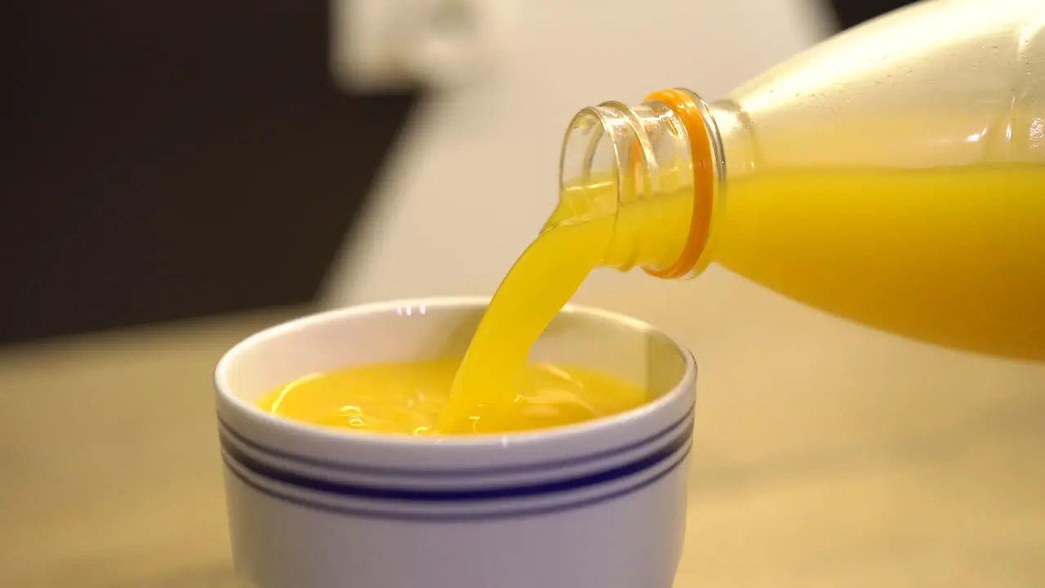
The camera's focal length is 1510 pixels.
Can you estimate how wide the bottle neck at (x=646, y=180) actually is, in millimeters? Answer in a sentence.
The estimated width of the bottle neck at (x=646, y=180) is 35 mm.
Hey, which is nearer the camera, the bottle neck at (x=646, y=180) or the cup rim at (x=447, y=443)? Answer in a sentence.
Comparing the bottle neck at (x=646, y=180) with the cup rim at (x=447, y=443), the nearer to the camera is the cup rim.
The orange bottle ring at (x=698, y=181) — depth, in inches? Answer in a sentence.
The orange bottle ring at (x=698, y=181) lies at roughly 11.8 in from the camera.
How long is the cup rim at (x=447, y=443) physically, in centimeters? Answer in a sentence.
The longest measurement of the cup rim at (x=447, y=443) is around 8.2 cm.
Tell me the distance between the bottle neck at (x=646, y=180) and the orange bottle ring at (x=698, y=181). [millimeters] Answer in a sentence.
Measured point to point, the bottle neck at (x=646, y=180) and the orange bottle ring at (x=698, y=181) are 11 mm apart.
